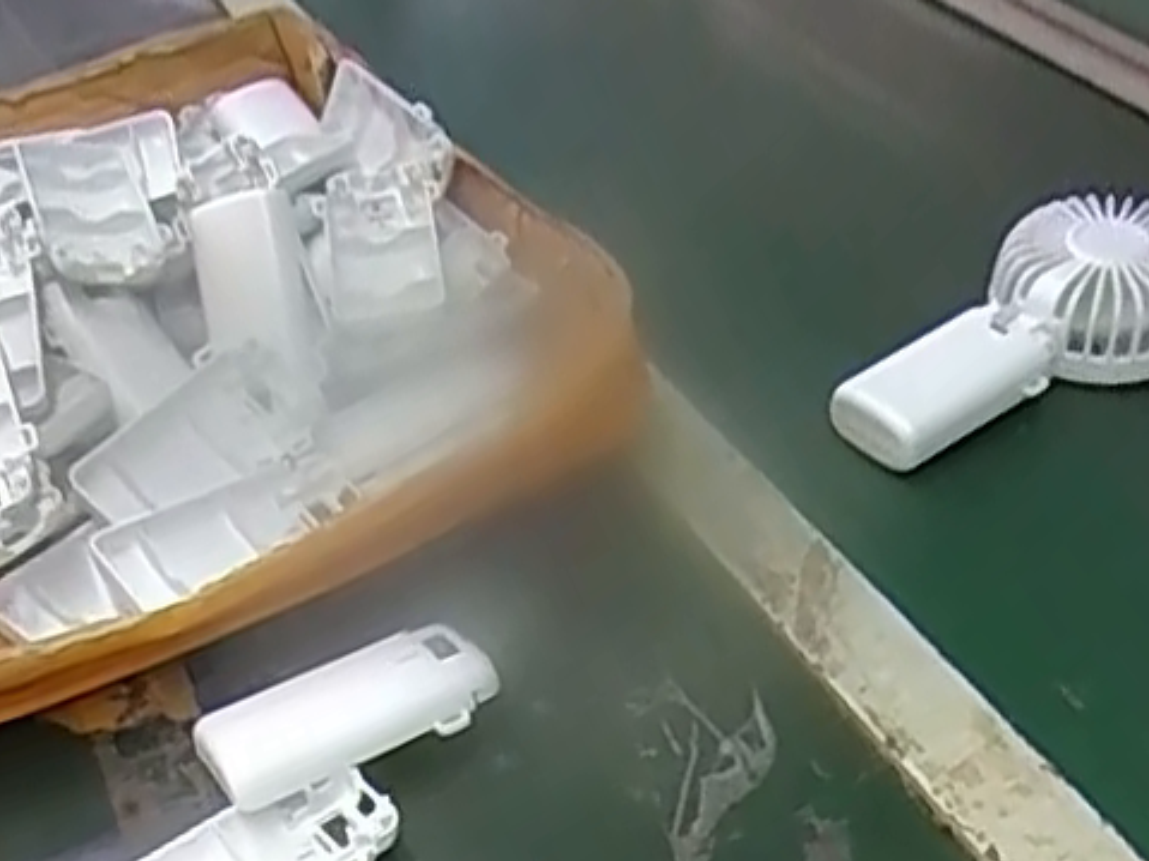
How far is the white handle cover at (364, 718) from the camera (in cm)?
45.5
